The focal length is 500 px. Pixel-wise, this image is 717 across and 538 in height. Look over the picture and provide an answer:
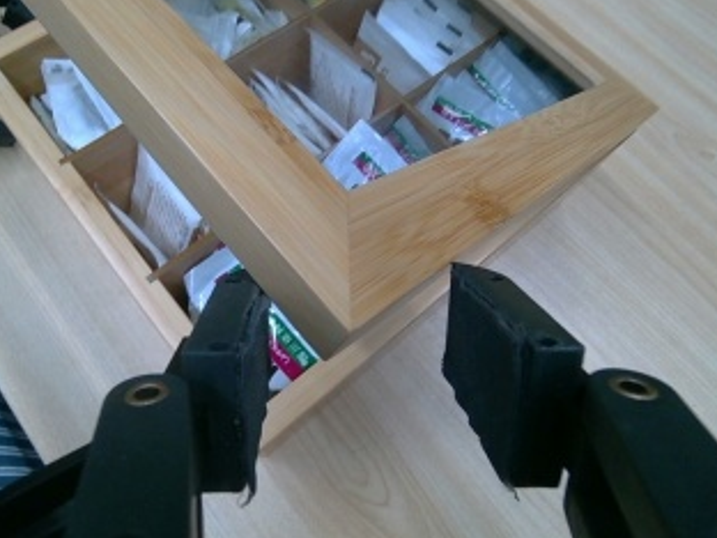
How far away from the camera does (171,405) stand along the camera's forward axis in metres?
0.063

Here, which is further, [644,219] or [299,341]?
[644,219]

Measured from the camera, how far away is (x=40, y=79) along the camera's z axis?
24.0 cm

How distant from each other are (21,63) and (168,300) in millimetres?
149

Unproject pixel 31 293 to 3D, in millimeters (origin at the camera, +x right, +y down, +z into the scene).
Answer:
(-178, 13, 257)

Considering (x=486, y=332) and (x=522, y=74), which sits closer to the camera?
(x=486, y=332)

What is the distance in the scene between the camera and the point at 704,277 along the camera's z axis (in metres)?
0.309

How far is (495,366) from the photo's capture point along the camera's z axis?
81 mm

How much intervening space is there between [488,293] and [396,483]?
190 mm

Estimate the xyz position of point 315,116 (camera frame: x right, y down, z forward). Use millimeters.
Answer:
(-21, -75, 244)

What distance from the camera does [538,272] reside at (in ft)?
0.976

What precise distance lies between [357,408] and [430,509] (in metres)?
0.059

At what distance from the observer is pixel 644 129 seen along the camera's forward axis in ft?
1.123

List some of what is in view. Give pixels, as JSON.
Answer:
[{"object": "lid", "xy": [428, 198]}]

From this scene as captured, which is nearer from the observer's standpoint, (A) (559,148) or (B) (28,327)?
(A) (559,148)

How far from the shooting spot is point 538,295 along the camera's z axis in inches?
11.52

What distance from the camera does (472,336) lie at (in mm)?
90

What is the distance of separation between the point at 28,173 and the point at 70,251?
5.9 centimetres
